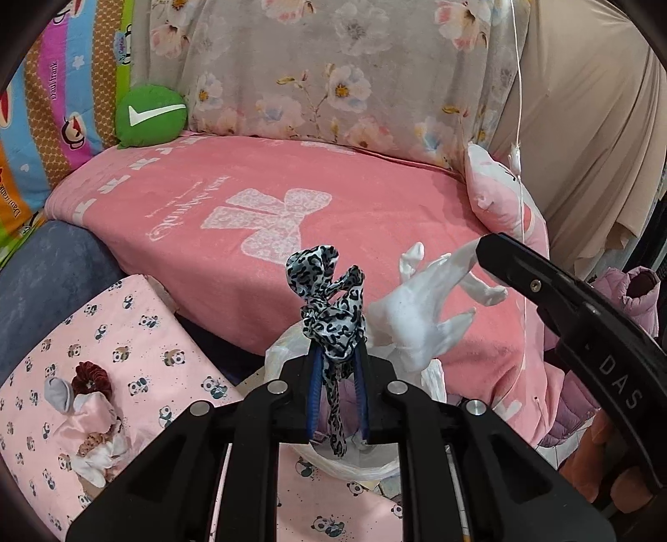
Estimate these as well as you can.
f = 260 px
### Distance of the point at (460, 136) from camera < 110cm?
Yes.

### the point at (299, 249) vs the point at (553, 255), which is further away
The farther one is the point at (553, 255).

### Please give distance of the point at (294, 166) from the point at (299, 249).
37.4cm

### how far away is the point at (294, 166) from the camera in this shot
It's roughly 69.4cm from the lens.

